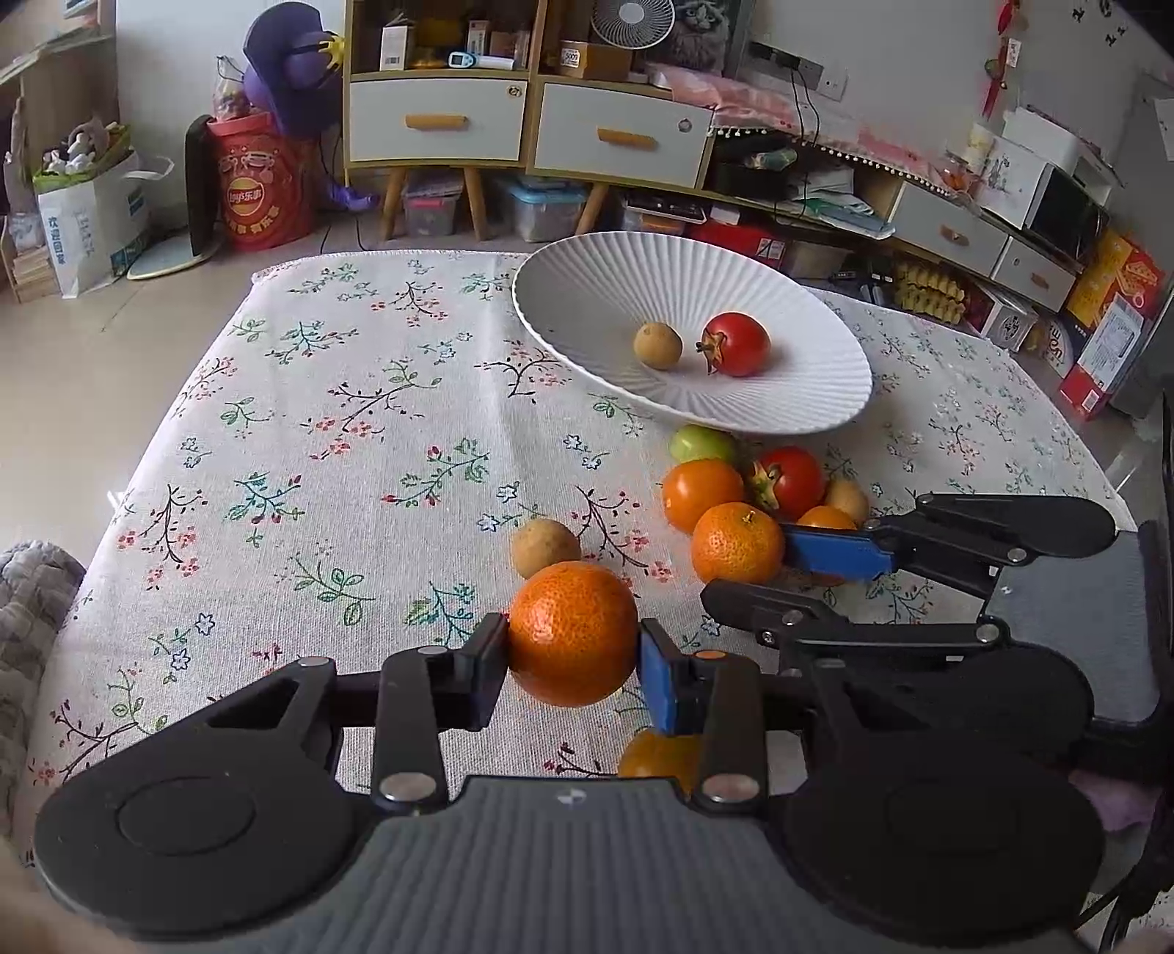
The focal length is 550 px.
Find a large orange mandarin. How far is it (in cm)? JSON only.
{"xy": [572, 632], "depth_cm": 13.6}
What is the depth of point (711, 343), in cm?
29.0
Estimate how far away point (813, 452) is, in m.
0.281
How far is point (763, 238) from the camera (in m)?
1.142
